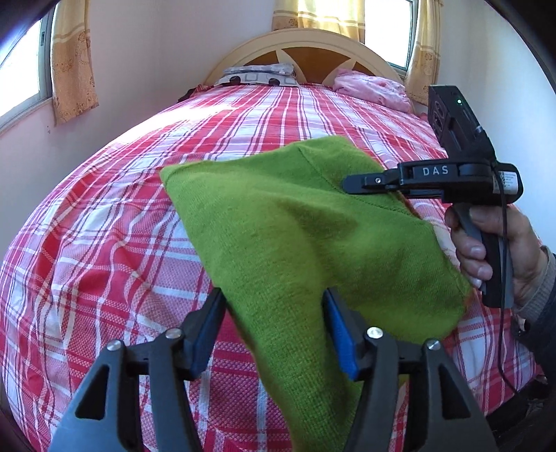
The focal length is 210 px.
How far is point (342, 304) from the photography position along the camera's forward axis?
0.089 meters

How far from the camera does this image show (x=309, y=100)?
0.780 metres

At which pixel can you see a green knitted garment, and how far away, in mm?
[299,223], 140 mm

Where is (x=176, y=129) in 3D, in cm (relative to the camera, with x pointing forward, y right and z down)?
(45.7, -24.5, -27.7)

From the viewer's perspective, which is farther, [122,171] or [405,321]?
[122,171]

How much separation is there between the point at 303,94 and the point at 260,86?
340 millimetres

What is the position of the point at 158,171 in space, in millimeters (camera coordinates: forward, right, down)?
(297, -182, -106)

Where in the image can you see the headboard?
[306, 45]

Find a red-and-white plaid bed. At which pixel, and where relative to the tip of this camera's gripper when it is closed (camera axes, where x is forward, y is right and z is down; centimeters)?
(104, 250), offset (4.8, -18.1, -2.0)

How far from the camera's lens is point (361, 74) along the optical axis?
3.868 ft

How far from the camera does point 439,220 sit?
0.239m

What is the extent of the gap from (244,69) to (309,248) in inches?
62.44

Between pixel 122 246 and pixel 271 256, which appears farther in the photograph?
pixel 122 246

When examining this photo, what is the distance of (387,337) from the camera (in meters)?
0.065

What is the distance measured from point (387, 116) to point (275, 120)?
66.0cm

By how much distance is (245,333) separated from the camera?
0.327 feet

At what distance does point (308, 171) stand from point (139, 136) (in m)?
0.507

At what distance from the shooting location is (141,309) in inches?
5.34

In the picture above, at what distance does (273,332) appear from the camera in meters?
0.090

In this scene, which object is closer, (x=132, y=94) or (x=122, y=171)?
(x=122, y=171)
